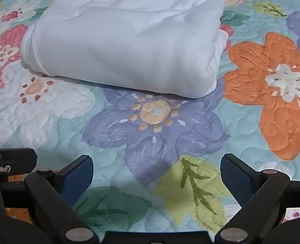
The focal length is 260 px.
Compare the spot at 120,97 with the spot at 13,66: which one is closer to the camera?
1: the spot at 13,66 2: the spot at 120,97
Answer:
2
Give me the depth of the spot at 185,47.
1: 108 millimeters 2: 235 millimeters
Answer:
2
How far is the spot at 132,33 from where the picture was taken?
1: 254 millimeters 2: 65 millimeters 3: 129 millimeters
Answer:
1
